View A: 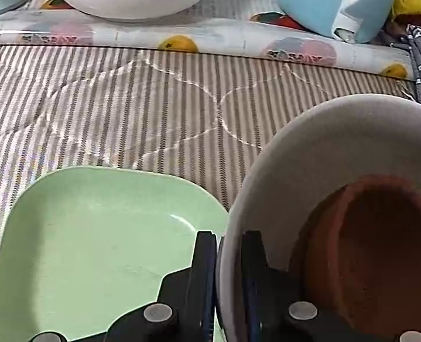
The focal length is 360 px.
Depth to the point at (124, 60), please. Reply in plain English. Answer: The picture puts the point at (124, 60) at a depth of 325 mm.
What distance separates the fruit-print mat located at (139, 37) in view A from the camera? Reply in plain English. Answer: Along the camera's viewing axis, the fruit-print mat located at (139, 37) in view A is 321 mm out.
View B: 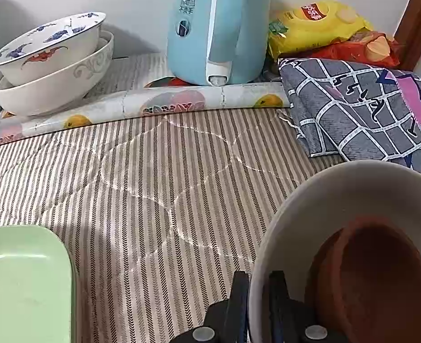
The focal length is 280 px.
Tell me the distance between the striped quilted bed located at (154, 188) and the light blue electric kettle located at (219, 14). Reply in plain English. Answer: The actual distance between the striped quilted bed located at (154, 188) and the light blue electric kettle located at (219, 14) is close to 189 mm.
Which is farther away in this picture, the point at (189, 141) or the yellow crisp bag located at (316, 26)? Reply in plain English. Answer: Of the two, the point at (189, 141) and the yellow crisp bag located at (316, 26), the farther is the yellow crisp bag located at (316, 26).
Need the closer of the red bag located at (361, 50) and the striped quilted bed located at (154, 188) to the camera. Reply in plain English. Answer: Looking at the red bag located at (361, 50) and the striped quilted bed located at (154, 188), what sits nearer the lens is the striped quilted bed.
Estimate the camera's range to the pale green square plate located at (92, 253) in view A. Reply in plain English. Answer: The pale green square plate located at (92, 253) in view A appears at a camera distance of 217 mm.
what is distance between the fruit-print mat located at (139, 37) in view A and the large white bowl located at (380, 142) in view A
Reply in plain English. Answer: The vector from the fruit-print mat located at (139, 37) in view A to the large white bowl located at (380, 142) in view A has a length of 262 mm.
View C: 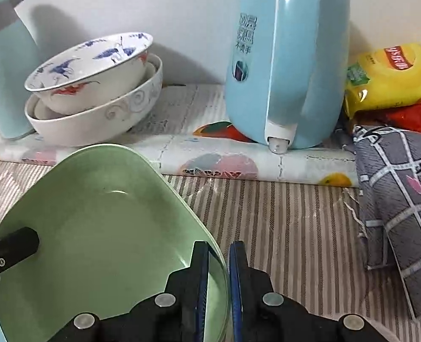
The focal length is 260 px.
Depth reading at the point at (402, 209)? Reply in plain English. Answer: The point at (402, 209) has a depth from the camera of 170 mm.
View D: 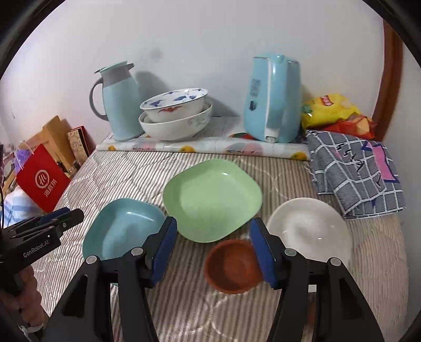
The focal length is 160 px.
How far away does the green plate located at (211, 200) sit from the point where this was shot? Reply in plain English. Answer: The green plate located at (211, 200) appears at a camera distance of 279 mm.
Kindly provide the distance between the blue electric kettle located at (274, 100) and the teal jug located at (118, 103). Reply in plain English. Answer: The blue electric kettle located at (274, 100) and the teal jug located at (118, 103) sit about 398 mm from each other.
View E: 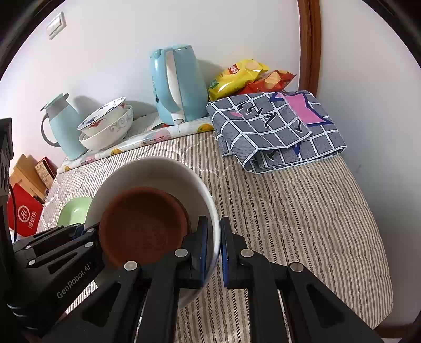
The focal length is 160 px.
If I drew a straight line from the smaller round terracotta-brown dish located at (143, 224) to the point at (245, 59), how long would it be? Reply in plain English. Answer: Between the smaller round terracotta-brown dish located at (143, 224) and the point at (245, 59), the distance is 475 mm.
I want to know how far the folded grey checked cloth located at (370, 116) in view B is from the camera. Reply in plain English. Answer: Measured from the camera, the folded grey checked cloth located at (370, 116) in view B is 311 mm away.
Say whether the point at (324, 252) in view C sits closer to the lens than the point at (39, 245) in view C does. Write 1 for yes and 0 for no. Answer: 0
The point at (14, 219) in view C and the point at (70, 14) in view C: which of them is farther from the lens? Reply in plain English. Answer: From the camera's viewpoint, the farther of the point at (14, 219) in view C and the point at (70, 14) in view C is the point at (70, 14) in view C.
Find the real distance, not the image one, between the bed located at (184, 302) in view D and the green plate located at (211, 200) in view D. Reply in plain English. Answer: The segment joining the bed located at (184, 302) in view D and the green plate located at (211, 200) in view D has a length of 173 mm.
